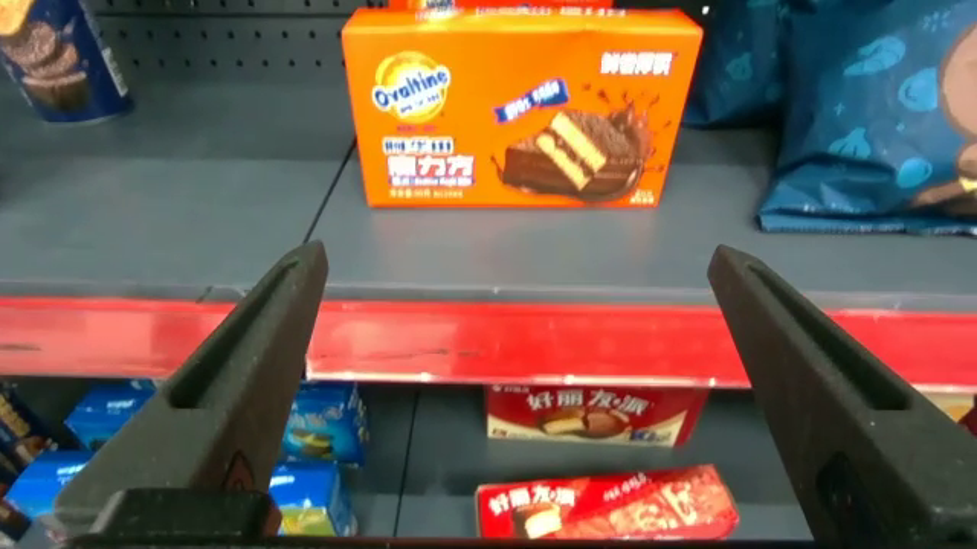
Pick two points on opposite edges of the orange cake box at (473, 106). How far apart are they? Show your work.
Physical size ~ 18.0 cm
Opposite edges: (353, 106), (683, 106)
Size in pixels = 683 - 353 = 330 px
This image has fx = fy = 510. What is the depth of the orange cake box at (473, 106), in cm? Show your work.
Depth = focal length * physical size / size in pixels = 510 * 18.0 / 330 = 27.8 cm
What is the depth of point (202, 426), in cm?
7.3
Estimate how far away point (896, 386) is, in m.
0.080
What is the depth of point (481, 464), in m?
0.594
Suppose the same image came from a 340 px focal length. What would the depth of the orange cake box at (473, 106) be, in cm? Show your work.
Depth = focal length * physical size / size in pixels = 340 * 18.0 / 330 = 18.5 cm
